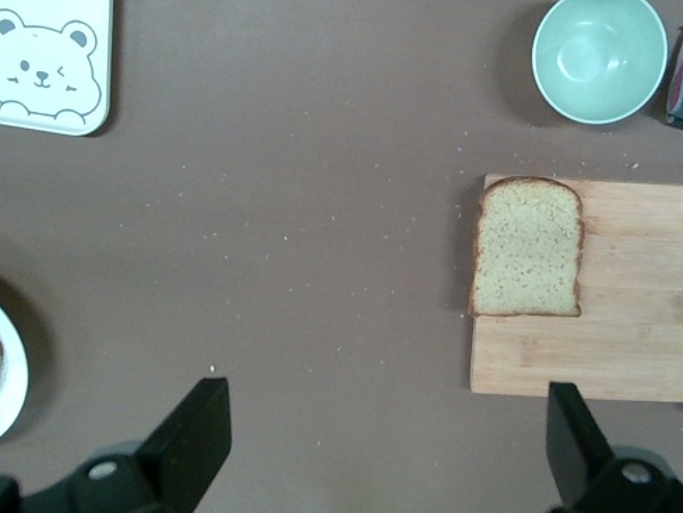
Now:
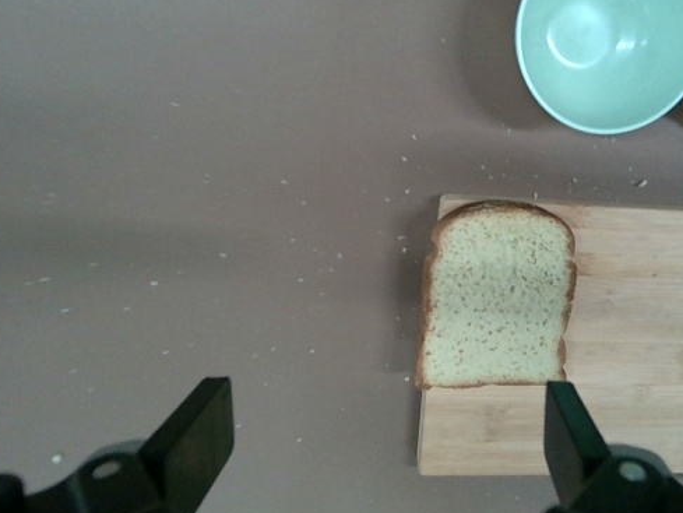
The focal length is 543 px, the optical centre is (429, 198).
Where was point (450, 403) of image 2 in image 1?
[494, 333]
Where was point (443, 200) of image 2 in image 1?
[487, 177]
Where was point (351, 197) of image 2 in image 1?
[422, 176]
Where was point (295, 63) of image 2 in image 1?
[386, 84]
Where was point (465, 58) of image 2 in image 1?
[501, 77]
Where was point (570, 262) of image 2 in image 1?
[579, 220]
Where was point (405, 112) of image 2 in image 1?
[460, 116]
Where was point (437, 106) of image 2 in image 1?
[482, 111]
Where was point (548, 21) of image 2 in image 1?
[557, 51]
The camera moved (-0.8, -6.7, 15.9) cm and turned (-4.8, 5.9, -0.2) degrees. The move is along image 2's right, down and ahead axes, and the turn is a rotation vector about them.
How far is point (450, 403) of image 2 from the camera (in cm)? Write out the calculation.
Match in image 1: (494, 333)
Lens distortion: small
Corrected for the turn = (494, 333) rotated by (4.8, -5.9, 0.2) degrees = (437, 285)
Disparity in y = 285 - 403 = -118 px
Pixels from centre = 285 - 198 = 87 px
Depth = (focal length × move down - pixels from centre × move ahead) / disparity = (543 × (-6.7) - 87 × 15.9) / (-118) = (-3638.1 - 1383.3) / (-118) = -5021.4 / (-118) = 42.6 cm
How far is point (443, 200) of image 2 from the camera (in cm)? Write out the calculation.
Match in image 1: (487, 177)
Lens distortion: small
Corrected for the turn = (487, 177) rotated by (4.8, -5.9, 0.2) degrees = (431, 132)
Disparity in y = 132 - 200 = -68 px
Pixels from centre = 132 - 198 = -66 px
Depth = (focal length × move down - pixels from centre × move ahead) / disparity = (543 × (-6.7) - (-66) × 15.9) / (-68) = (-3638.1 - (-1049.4)) / (-68) = -2588.7 / (-68) = 38.1 cm
